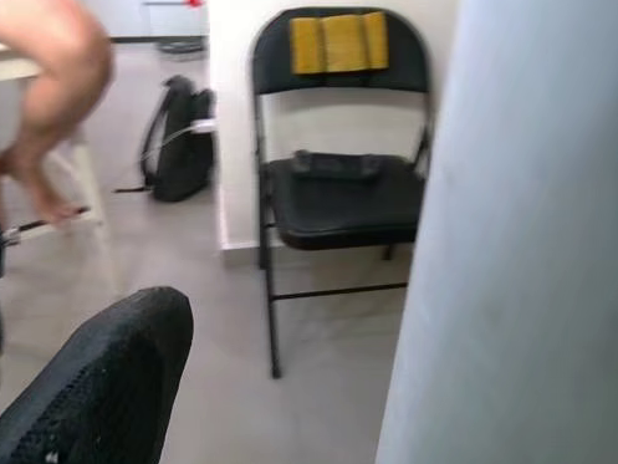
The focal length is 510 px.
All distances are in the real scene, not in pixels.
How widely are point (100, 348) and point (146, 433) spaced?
0.014 m

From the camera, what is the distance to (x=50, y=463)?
0.203ft

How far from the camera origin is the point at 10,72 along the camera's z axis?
3.132 ft

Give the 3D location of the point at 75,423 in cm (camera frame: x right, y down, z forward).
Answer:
(-3.0, 2.4, 6.4)

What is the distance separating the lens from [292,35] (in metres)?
1.051

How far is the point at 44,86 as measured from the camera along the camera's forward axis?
38.21 inches

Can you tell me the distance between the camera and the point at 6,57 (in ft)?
3.090

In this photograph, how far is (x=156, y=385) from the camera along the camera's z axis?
0.080 metres

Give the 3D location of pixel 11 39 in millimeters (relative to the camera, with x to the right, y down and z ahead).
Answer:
(-543, -352, 918)

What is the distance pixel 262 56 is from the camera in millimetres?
1062

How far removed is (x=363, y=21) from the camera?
1.048m

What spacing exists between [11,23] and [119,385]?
3.465 feet

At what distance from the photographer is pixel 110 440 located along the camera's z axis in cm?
6.8

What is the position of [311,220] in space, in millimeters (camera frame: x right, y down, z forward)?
(4, -20, 922)
